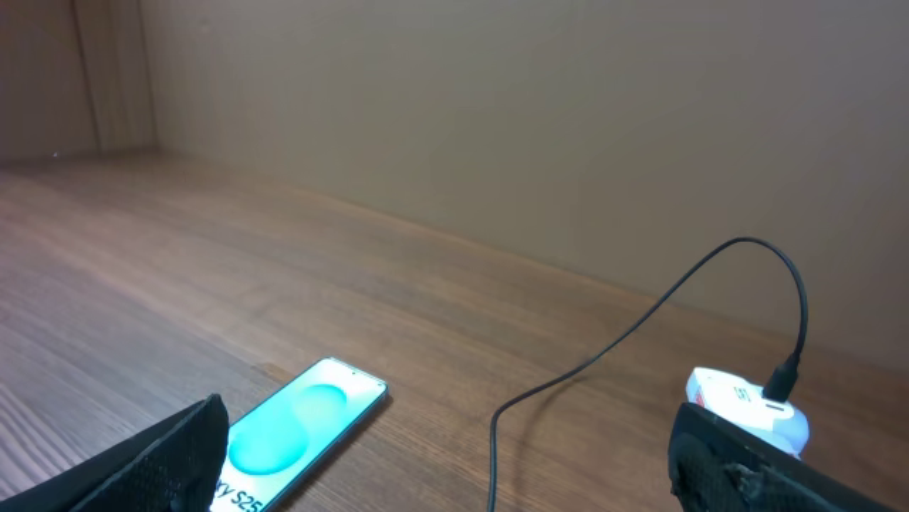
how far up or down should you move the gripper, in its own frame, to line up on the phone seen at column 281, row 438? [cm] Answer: 16.9 cm down
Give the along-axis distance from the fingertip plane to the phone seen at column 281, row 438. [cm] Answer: about 15.6 cm
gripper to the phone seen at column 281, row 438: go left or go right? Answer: left
